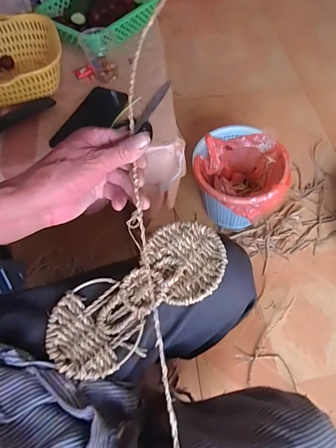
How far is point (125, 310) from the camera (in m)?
0.38
